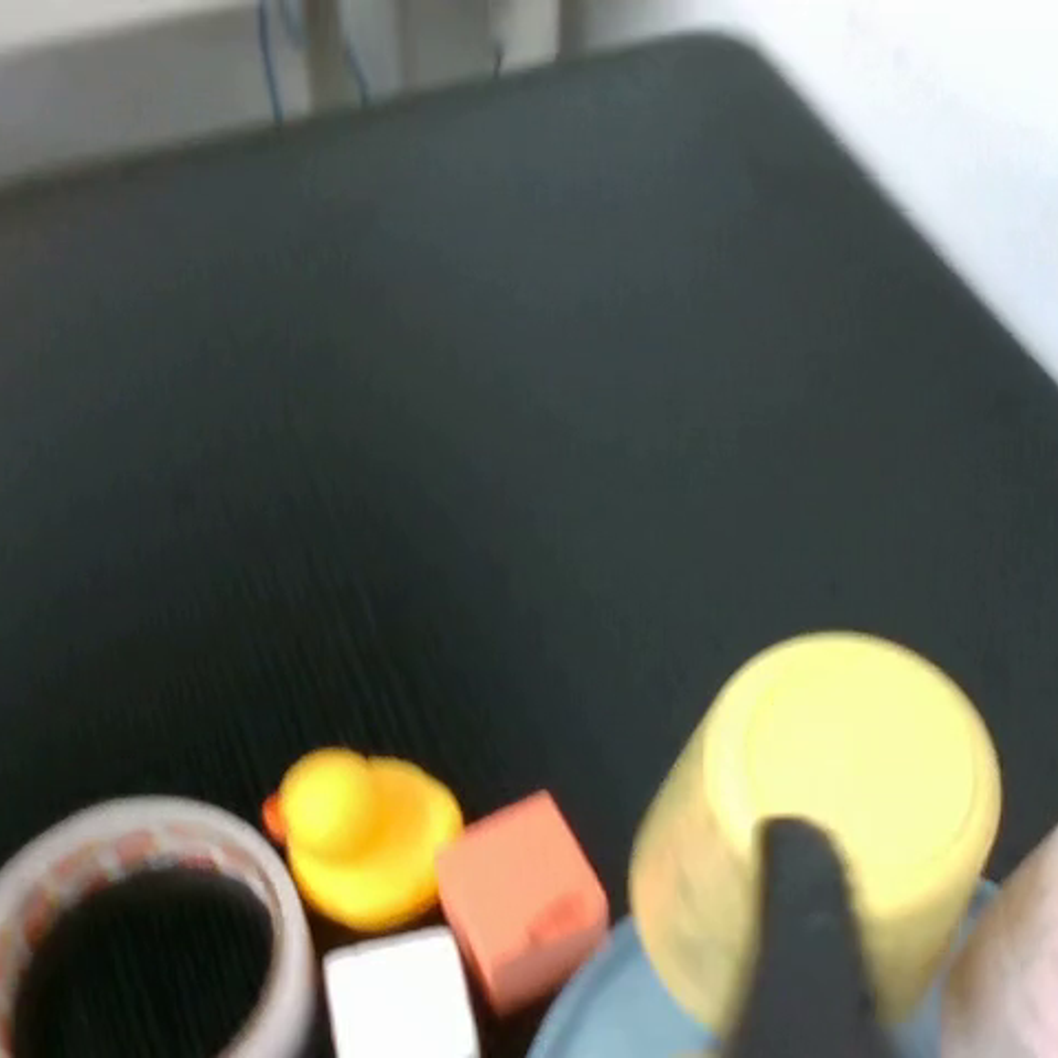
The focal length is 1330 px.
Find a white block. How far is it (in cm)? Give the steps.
Pixel: (400, 1001)
Endpoints: (331, 1017), (465, 990)
Apparent span = √((465 - 331)² + (1017 - 990)²) = 137 px
Physical span ≈ 3.7 cm
Depth = focal length · physical span / apparent span = 1330 · 3.7 / 137 = 35.9 cm
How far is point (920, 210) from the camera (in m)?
0.635
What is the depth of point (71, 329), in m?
0.567
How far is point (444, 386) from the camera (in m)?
0.553
